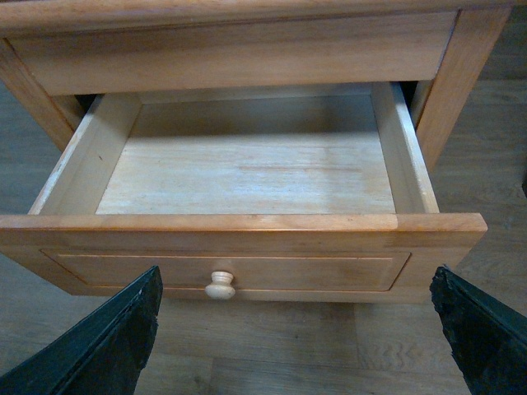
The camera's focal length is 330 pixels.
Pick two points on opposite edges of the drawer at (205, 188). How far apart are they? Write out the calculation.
Physical span ≈ 34.2 cm
Edges: (43, 186), (433, 193)
Span in the image = sqrt((433 - 43)^2 + (193 - 186)^2) = 390 px
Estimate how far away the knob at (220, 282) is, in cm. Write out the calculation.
Physical span ≈ 2.2 cm
Edges: (220, 271), (220, 299)
Span in the image = 299 - 271 = 28 px
Depth = focal length * physical span / span in the image = 330 * 2.2 / 28 = 25.9 cm
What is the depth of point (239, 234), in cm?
22.1
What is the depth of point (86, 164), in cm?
34.9
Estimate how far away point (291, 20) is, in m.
0.250
